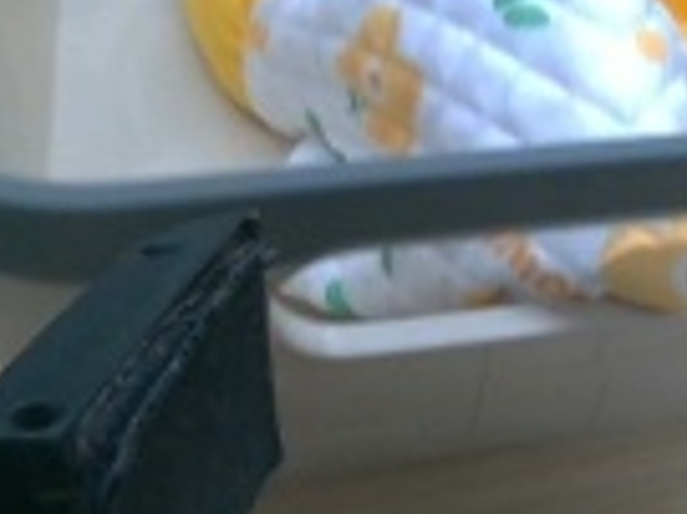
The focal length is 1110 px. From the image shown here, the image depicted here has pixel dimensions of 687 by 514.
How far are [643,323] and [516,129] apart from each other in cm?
3.8

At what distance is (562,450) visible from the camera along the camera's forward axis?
8.78 inches

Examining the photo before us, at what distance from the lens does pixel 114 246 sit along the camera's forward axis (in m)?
0.147

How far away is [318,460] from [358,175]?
8.4cm

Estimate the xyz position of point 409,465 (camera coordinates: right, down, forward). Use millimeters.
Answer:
(14, 41, 221)

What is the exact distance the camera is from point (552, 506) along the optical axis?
0.215 metres

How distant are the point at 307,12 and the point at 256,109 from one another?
3.9 cm

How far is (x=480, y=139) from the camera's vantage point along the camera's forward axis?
0.183m

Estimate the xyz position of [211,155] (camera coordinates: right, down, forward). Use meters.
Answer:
(-0.030, -0.025, 0.273)

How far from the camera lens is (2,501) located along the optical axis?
70 millimetres

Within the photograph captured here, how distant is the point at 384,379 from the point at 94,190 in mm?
63

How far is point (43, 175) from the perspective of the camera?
265 millimetres

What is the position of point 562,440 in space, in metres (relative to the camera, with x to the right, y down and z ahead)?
(0.044, 0.037, 0.221)

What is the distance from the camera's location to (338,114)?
23.0 centimetres

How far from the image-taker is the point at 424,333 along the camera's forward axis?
178mm

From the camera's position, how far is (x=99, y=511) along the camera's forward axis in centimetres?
7.0

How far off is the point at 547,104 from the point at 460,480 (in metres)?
0.082

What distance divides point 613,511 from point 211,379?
0.146m
